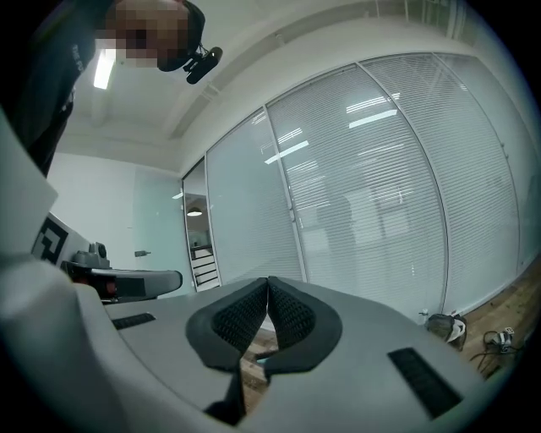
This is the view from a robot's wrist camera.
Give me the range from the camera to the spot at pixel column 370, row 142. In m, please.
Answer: 0.679 m
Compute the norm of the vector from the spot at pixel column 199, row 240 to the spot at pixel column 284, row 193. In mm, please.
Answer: 1621 mm
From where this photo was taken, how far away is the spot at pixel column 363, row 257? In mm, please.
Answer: 716 mm
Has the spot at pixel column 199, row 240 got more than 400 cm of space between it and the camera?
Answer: no
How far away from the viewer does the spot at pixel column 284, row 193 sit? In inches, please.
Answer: 40.4 in
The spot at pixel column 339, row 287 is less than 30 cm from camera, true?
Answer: no
